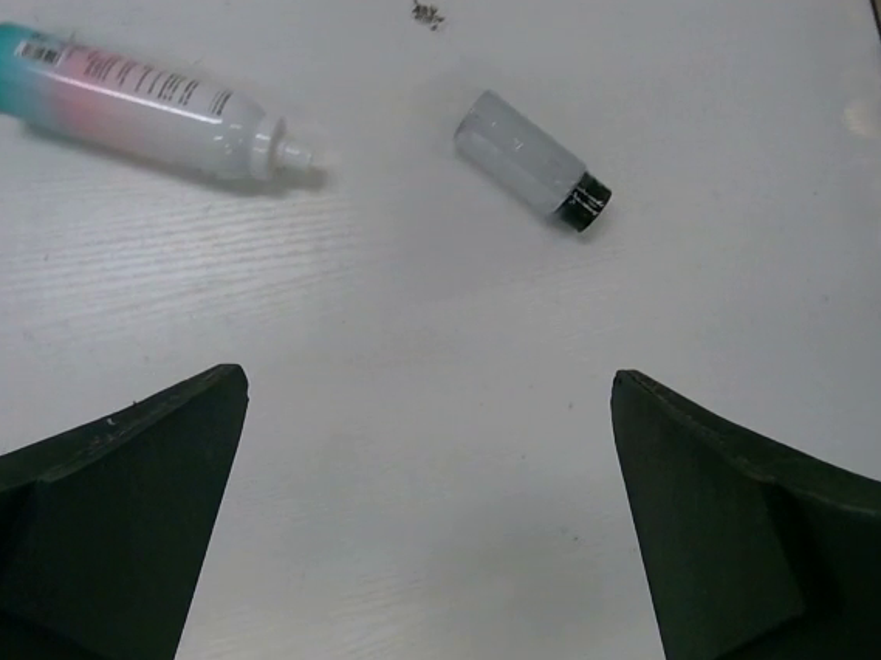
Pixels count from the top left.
Operator: Using clock directions with 12 straight ahead, is the black cap at (589,195) nearer 3 o'clock or 9 o'clock for someone in front of the camera facing it?
Robot: 9 o'clock
Operator: In normalised coordinates running from -1 at the left edge to +1 at the right edge, is the black cap at (589,195)'s horizontal coordinate negative or positive?
Robot: positive
